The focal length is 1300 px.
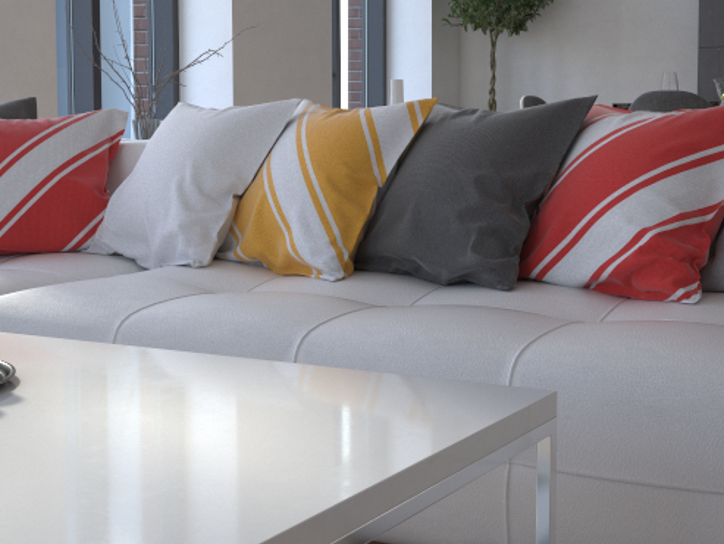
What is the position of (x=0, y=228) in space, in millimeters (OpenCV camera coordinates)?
(-930, -112, 3362)

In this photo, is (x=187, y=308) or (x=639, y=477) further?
(x=187, y=308)

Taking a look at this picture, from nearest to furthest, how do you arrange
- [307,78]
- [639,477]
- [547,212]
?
[639,477] → [547,212] → [307,78]

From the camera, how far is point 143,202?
323cm

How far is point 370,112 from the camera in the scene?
3038mm

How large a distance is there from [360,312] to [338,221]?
49 cm

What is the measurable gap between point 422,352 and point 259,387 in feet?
1.85

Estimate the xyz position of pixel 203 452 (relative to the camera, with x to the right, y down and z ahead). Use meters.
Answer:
(-0.17, 0.19, 1.37)

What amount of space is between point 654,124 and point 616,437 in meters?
0.90

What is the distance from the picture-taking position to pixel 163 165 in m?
3.23

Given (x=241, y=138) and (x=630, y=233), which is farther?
(x=241, y=138)

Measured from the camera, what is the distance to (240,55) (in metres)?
6.71

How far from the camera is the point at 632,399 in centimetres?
201

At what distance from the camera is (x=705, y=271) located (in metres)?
2.62

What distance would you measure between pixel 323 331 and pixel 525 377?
0.41m

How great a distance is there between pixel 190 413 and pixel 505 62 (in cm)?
758

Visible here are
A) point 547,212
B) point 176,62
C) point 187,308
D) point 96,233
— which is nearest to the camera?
point 187,308

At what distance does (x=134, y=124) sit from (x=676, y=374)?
253cm

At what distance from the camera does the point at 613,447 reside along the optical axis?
2023 mm

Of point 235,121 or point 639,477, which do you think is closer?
point 639,477

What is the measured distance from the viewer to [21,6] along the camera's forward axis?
5.34 m

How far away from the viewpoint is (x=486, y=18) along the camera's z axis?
27.0 feet

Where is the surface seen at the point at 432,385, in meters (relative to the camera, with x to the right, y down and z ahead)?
(0.09, 0.15, 1.70)
